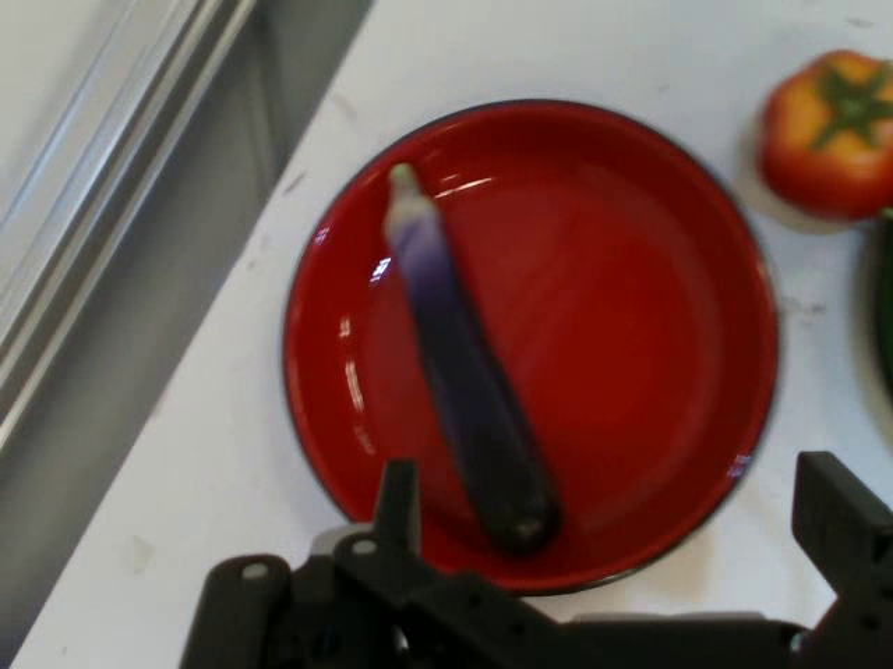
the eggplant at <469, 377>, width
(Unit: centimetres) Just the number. 3.5
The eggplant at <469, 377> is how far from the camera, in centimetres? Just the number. 40.6
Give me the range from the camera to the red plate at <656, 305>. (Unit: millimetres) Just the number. 420
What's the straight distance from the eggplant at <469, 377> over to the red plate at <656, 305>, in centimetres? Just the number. 10.0
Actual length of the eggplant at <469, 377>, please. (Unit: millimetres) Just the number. 200
